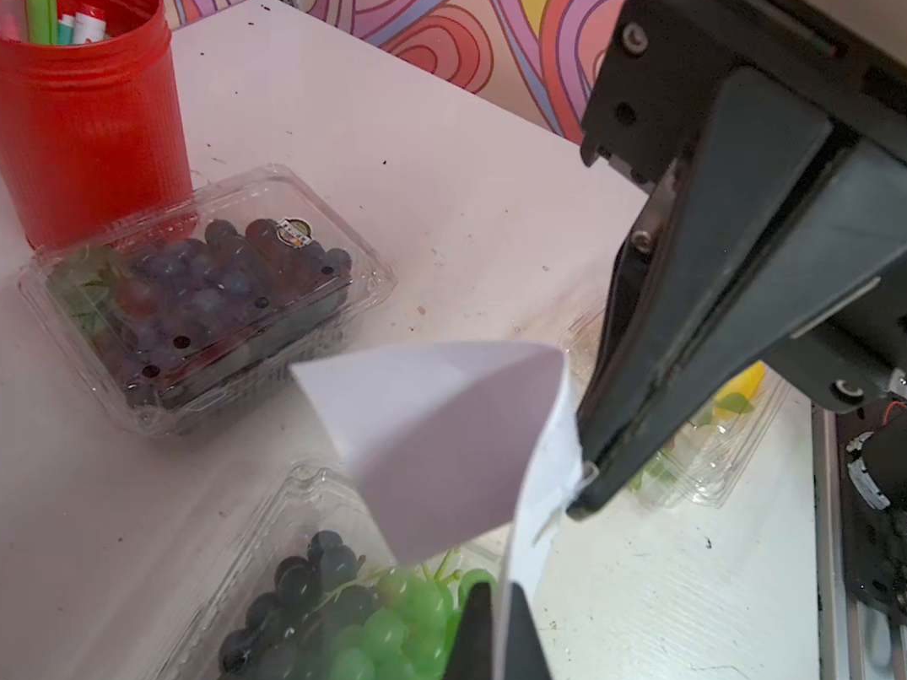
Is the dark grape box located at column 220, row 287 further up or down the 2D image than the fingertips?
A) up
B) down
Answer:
A
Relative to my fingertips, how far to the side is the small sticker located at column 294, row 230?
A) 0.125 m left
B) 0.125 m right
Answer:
A
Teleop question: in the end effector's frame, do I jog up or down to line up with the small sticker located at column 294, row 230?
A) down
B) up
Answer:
A
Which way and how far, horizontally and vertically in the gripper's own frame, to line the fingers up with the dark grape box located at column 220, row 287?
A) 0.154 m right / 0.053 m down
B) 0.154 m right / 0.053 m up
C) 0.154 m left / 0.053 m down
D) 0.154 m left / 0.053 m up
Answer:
C
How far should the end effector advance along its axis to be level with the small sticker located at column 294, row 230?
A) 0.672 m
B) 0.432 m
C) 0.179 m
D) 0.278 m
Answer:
D
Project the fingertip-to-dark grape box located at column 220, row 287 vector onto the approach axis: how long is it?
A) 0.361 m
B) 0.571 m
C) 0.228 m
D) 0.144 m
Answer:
C
